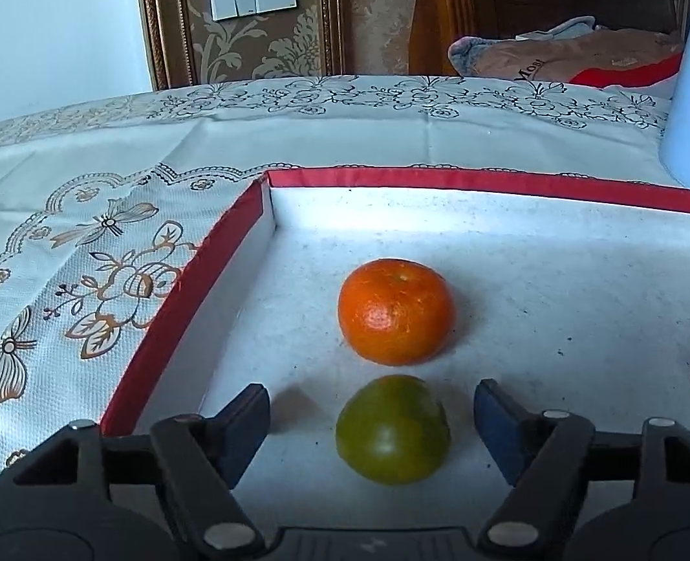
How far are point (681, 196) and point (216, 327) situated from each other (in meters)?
0.249

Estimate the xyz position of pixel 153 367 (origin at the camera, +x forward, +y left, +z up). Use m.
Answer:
(0.158, 0.067, -0.030)

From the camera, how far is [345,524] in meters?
0.136

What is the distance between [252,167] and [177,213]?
0.234ft

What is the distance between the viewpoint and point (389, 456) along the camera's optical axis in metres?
0.129

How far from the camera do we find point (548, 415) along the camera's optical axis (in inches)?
4.07

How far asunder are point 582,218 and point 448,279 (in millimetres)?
85

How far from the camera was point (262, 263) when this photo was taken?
0.782 feet

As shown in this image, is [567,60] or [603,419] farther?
[567,60]

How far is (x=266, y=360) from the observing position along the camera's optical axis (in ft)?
0.624

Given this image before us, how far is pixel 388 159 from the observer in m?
0.336

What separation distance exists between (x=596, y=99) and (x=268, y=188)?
0.409 metres

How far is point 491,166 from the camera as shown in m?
0.321

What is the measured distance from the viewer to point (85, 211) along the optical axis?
306 mm

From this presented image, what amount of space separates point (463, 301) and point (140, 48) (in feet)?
2.604

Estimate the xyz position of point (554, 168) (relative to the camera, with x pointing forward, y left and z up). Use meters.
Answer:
(0.316, -0.149, 0.080)

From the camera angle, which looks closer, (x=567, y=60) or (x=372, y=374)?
(x=372, y=374)

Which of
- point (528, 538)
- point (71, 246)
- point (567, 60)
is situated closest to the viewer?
point (528, 538)

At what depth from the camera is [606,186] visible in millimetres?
226

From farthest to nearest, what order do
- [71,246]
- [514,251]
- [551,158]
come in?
[551,158]
[71,246]
[514,251]

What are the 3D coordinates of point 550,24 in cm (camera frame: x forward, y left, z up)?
(118.7, -59.5, 75.6)

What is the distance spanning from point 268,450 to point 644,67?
1.351 meters

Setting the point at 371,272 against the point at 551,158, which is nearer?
the point at 371,272
